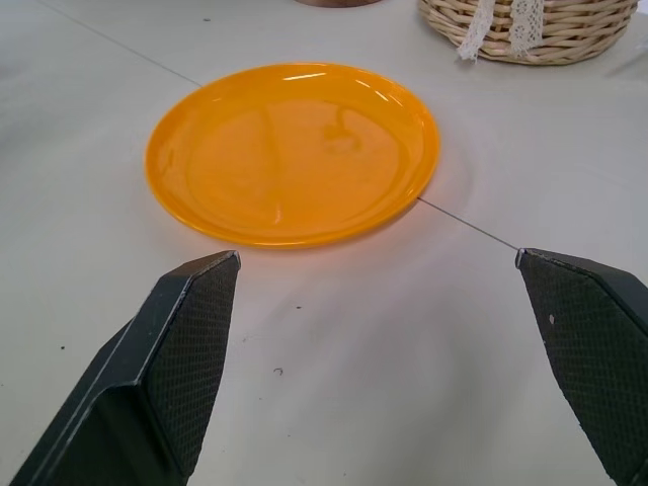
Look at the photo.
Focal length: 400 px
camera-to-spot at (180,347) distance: 0.067 m
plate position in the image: (294,146)
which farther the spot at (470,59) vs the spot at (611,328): the spot at (470,59)
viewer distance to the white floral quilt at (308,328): not found
